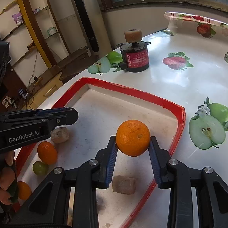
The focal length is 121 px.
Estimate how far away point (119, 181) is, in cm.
10.6
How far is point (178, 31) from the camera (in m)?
0.368
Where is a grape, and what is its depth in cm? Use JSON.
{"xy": [40, 167], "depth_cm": 12.6}
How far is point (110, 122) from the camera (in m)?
0.180
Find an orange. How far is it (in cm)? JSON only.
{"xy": [133, 137], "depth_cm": 10.4}
